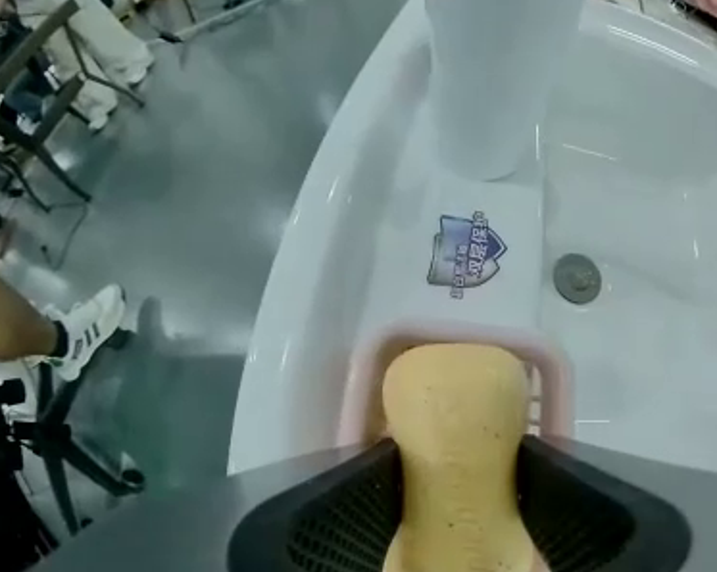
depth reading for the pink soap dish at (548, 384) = 9.0 centimeters.
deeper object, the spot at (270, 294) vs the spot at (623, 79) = The spot at (623, 79).
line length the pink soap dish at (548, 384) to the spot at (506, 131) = 11.8 centimeters.
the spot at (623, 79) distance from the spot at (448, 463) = 35.9 centimeters.
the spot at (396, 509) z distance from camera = 8.6 centimeters.
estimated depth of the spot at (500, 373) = 8.6 centimeters.
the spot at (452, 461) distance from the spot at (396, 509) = 2.8 centimeters.
